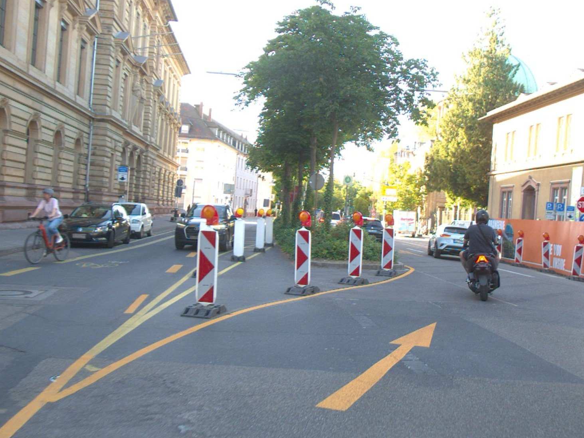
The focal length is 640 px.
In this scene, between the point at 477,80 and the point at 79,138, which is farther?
the point at 477,80

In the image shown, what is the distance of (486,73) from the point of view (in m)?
56.2

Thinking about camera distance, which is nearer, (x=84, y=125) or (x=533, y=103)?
(x=84, y=125)

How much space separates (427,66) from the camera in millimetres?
19551

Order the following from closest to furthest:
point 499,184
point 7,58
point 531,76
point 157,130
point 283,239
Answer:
point 7,58 → point 283,239 → point 499,184 → point 157,130 → point 531,76

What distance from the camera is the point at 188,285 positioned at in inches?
495

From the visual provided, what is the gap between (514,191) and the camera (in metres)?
48.8

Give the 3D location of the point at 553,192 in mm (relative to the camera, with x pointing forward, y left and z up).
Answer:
(42532, -17283, 1668)

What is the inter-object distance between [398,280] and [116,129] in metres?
27.0

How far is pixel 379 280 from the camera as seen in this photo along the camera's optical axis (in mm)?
14800

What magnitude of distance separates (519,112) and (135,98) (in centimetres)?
2830

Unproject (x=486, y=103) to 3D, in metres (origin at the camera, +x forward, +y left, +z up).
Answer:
(55.79, -16.86, 9.55)

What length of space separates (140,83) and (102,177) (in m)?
12.1

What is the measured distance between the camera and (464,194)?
5738 cm

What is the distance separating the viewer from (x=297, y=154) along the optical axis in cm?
3369

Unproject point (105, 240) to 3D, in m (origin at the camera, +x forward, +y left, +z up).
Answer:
(21.53, 6.23, -0.70)

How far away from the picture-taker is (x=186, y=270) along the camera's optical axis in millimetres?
15372

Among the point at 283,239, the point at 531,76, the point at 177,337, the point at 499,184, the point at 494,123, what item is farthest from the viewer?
the point at 531,76

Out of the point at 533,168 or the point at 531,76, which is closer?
the point at 533,168

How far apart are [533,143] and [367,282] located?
36.2m

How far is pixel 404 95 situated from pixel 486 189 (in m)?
38.2

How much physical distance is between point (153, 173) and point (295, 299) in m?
42.6

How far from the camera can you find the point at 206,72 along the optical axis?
114ft
